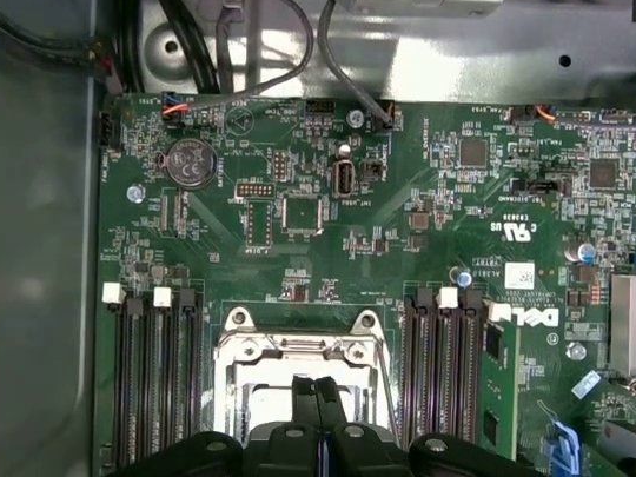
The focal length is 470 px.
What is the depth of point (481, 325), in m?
0.196
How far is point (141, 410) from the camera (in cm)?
20.0
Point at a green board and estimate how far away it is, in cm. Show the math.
Pixel: (483, 192)
Edge pixels: (97, 275), (608, 289)
Span in pixels = √((608 − 97)² + (289 − 275)²) = 511 px
Real span ≈ 22.5 cm
Depth = focal length × real span / span in pixels = 470 × 22.5 / 511 = 20.7 cm
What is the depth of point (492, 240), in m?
0.204
